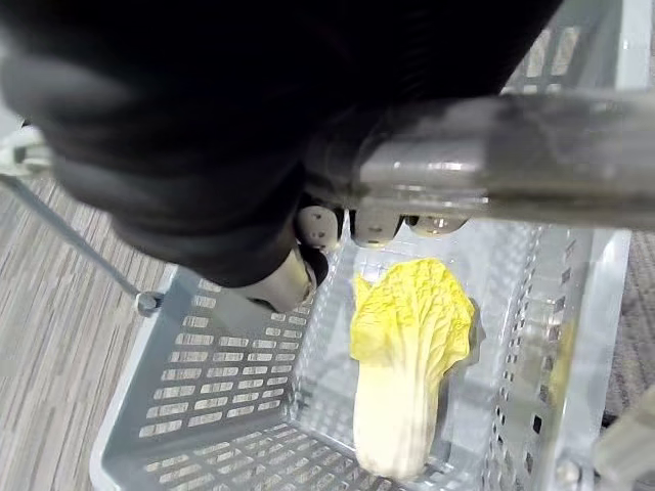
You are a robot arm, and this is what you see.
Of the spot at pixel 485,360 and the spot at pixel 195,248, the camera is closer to the spot at pixel 195,248.
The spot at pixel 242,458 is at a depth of ten inches.
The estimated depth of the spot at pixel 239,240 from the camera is three inches.
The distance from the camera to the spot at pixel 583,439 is four inches.
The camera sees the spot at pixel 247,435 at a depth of twelve inches.
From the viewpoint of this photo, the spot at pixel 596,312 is five inches away.
